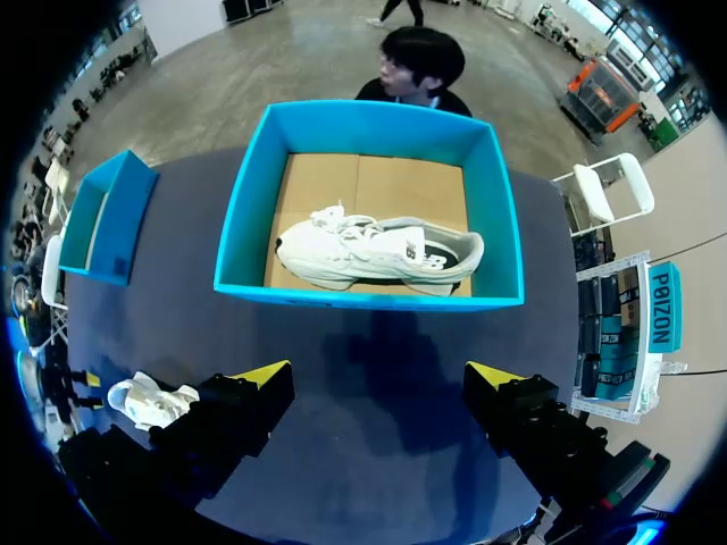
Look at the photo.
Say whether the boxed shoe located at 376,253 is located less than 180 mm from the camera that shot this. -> No.
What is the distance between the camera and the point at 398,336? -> Approx. 375 mm.
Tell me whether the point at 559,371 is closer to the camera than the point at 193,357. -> No.
